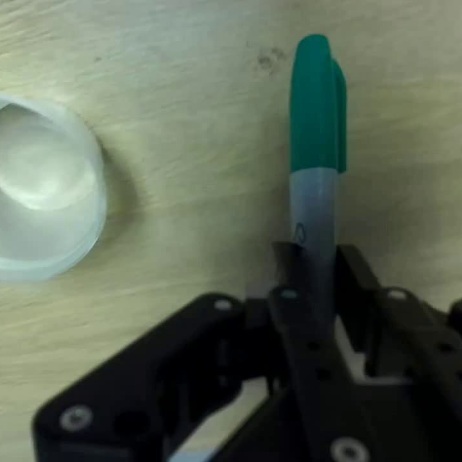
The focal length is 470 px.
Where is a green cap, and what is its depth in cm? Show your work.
Position in the image: (318, 81)
Endpoints: (317, 34), (317, 167)
Apparent size = 167 - 34 = 133 px
Actual size ≈ 5.0 cm
Depth = focal length × actual size / apparent size = 470 × 5.0 / 133 = 17.7 cm
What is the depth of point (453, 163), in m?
0.360
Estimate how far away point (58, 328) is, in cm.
40.8
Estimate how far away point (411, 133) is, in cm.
34.8
